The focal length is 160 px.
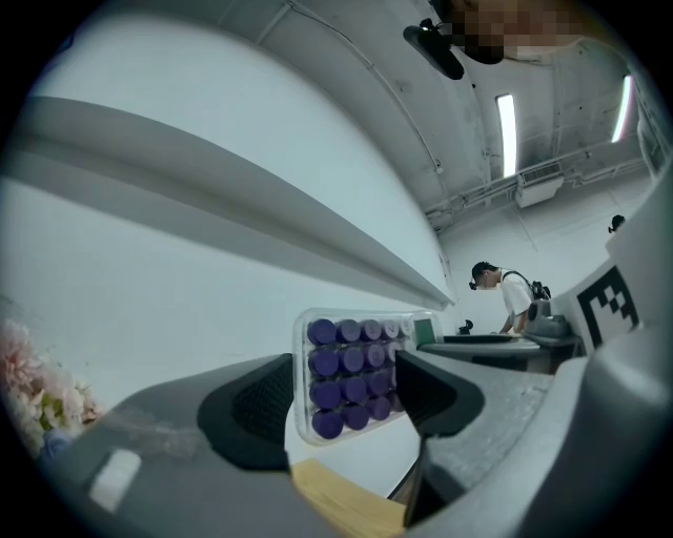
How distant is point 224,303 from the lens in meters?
0.320

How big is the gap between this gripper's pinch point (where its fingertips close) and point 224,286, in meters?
0.360

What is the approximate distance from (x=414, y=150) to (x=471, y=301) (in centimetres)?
268.3

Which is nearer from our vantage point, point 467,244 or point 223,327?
point 223,327

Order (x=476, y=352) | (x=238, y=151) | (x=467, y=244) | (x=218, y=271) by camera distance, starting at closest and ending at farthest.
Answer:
(x=476, y=352) → (x=238, y=151) → (x=218, y=271) → (x=467, y=244)

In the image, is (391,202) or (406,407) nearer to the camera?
(406,407)

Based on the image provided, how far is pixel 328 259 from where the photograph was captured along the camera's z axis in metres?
0.636

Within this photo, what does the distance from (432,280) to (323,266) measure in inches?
44.30

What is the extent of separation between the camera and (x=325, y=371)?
98 millimetres

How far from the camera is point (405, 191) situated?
172.0 cm

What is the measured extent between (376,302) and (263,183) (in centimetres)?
71.2

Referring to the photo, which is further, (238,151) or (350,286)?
(350,286)

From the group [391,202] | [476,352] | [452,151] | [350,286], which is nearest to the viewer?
[476,352]

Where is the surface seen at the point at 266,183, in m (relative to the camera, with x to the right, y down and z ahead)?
(-0.184, -0.222, 0.349)

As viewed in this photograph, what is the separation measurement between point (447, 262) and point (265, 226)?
3.367 meters

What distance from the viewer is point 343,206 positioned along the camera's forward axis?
1.676ft

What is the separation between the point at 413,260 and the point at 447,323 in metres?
1.810

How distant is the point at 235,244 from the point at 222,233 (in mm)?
44

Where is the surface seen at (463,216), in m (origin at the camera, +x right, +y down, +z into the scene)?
(2.604, -1.144, 2.752)

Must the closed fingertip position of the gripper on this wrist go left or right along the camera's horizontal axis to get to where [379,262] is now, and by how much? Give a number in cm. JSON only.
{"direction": "right", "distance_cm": 19.9}

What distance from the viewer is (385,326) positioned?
0.122 meters

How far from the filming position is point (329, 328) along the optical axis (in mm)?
105

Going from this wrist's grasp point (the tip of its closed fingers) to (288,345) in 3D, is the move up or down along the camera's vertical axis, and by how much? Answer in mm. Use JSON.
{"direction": "down", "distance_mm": 152}

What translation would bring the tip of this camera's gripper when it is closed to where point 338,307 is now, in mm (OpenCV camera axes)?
(-13, 84, 481)

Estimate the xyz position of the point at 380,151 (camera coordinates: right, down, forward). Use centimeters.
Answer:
(46.0, -135.5, 152.0)

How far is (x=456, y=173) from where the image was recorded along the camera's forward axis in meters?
1.971

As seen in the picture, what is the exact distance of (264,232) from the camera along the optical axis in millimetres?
456
